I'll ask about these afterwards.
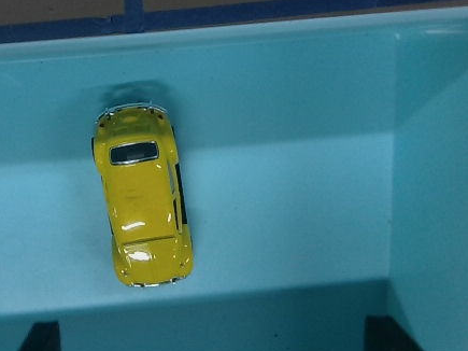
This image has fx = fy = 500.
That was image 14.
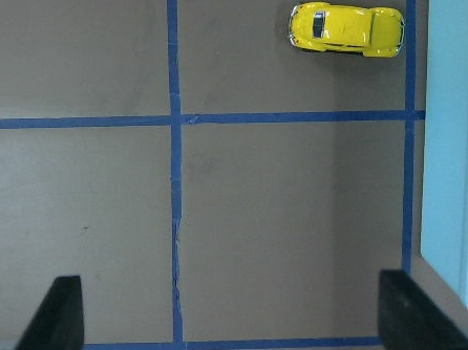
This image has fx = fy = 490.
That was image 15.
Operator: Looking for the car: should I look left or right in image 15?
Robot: right
